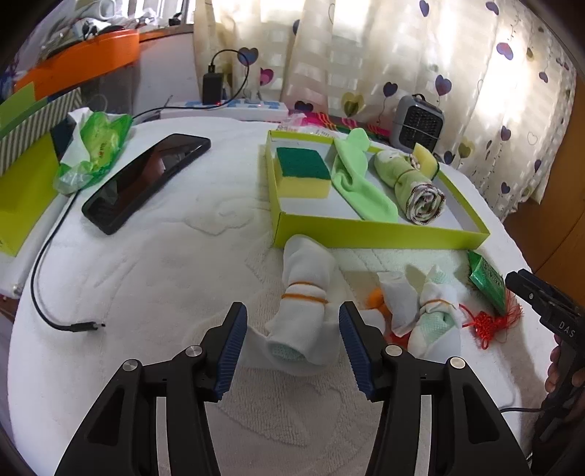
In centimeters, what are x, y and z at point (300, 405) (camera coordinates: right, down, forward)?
(0.5, 9.0, 10.6)

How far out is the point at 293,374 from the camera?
113mm

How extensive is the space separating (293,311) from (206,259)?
81 millimetres

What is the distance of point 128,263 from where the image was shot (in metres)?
0.141

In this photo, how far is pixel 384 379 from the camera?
64 mm

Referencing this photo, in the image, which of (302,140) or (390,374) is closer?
(390,374)

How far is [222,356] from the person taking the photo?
74mm

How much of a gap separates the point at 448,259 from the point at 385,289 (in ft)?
0.446

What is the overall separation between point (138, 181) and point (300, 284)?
0.630 ft

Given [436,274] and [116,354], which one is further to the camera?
[436,274]

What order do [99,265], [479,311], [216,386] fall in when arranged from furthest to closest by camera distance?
[479,311] > [99,265] > [216,386]

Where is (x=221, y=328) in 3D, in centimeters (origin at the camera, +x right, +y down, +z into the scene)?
(-3.1, 3.5, 9.1)

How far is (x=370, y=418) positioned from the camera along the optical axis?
10.4 cm

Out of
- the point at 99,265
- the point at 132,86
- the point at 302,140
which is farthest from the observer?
the point at 132,86

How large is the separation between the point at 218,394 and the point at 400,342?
125 mm

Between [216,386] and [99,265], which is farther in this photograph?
[99,265]

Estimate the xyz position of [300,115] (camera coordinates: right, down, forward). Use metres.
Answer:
(0.013, -0.195, 0.289)

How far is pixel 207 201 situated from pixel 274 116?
0.285m

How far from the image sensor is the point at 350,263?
18.0cm

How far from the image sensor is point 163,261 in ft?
0.489

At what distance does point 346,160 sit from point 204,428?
0.249 m

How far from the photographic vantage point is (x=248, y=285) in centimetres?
15.2

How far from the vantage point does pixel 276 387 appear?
4.40 inches
